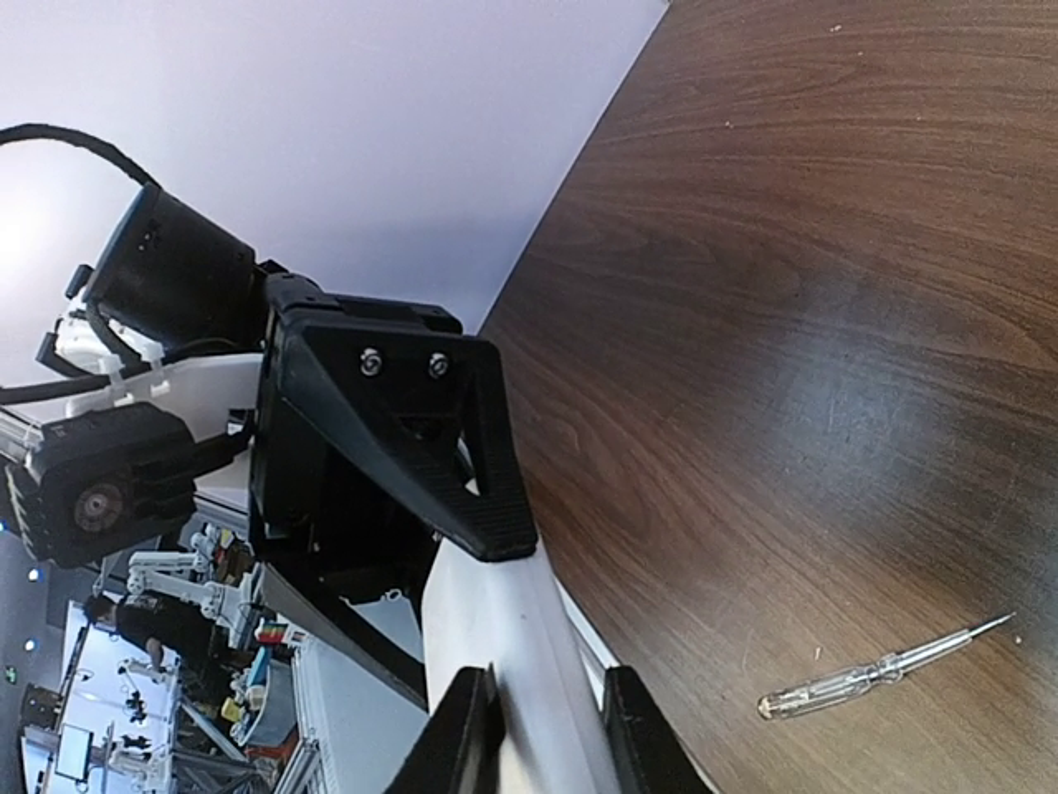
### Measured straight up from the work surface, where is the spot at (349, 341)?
24.6 centimetres

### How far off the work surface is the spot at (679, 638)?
0.0 centimetres

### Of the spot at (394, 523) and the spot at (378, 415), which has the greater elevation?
the spot at (378, 415)

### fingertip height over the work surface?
20.5 centimetres

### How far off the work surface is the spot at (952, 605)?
0.0 centimetres

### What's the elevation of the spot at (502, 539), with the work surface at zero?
21.0 centimetres

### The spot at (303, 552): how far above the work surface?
22.8 centimetres

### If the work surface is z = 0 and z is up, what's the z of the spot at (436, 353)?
22.2 centimetres

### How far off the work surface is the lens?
27.2 centimetres

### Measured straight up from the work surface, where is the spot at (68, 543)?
30.0 centimetres

